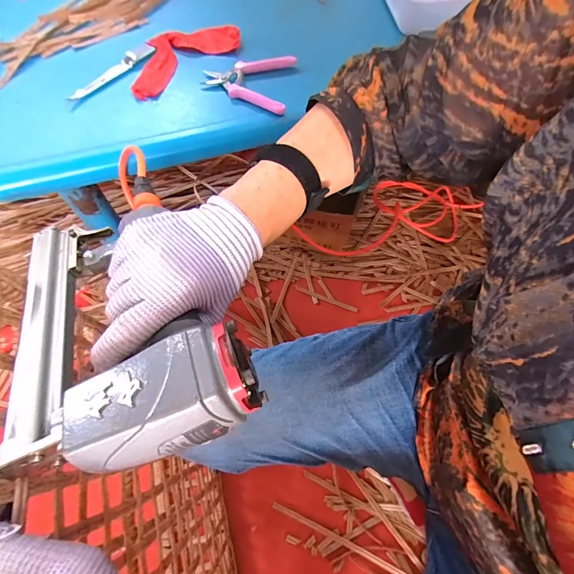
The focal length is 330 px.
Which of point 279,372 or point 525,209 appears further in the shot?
point 279,372

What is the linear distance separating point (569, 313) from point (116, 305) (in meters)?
0.276

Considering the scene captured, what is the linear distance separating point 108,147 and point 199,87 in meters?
0.173

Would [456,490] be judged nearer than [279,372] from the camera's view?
Yes

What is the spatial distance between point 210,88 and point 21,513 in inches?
21.94

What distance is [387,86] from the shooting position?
28.2 centimetres

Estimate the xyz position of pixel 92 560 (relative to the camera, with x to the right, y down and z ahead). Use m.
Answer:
(-0.109, 0.153, 0.188)

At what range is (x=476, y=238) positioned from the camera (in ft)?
3.302

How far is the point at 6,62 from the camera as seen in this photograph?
549 mm

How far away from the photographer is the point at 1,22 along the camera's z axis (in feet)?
1.975

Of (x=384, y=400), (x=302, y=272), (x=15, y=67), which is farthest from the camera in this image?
(x=302, y=272)

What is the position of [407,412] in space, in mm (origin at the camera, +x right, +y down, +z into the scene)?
(136, 142, 378)

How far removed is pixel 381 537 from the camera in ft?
2.371

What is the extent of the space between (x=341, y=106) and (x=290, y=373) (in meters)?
0.272

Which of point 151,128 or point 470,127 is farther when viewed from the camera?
point 151,128

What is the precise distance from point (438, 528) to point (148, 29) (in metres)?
0.886

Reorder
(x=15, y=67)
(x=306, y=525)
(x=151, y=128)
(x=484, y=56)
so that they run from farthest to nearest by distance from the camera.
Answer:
1. (x=306, y=525)
2. (x=15, y=67)
3. (x=151, y=128)
4. (x=484, y=56)

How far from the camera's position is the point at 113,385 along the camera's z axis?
0.613ft

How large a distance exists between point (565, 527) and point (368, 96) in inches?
12.70

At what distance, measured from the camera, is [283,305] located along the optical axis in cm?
92.2

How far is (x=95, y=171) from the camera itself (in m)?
0.478

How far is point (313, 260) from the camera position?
96.6 centimetres

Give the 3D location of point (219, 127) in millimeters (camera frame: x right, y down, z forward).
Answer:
(-100, -239, 500)
